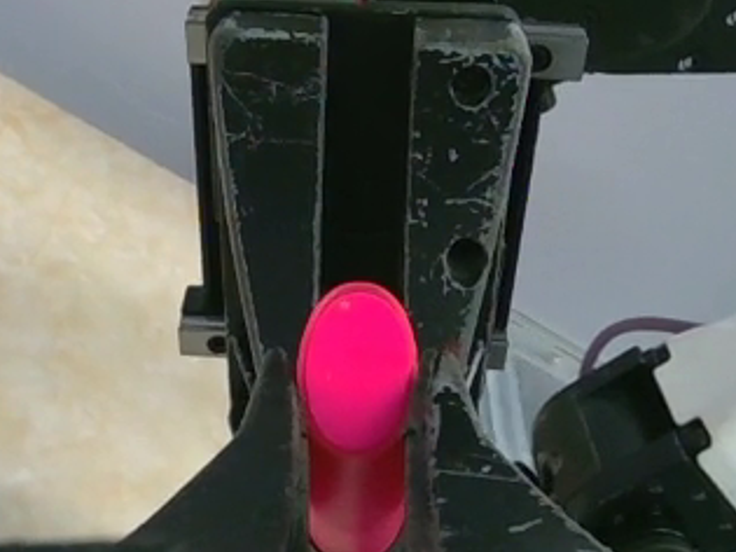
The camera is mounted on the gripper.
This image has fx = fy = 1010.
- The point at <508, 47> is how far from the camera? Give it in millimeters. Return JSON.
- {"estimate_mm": 183}
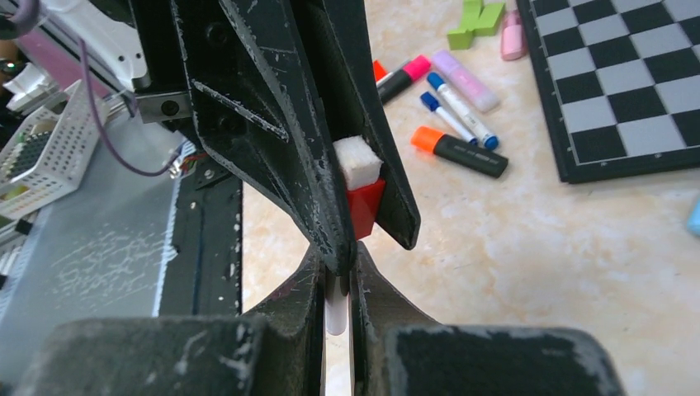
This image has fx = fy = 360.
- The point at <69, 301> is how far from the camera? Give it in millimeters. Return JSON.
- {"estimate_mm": 529}
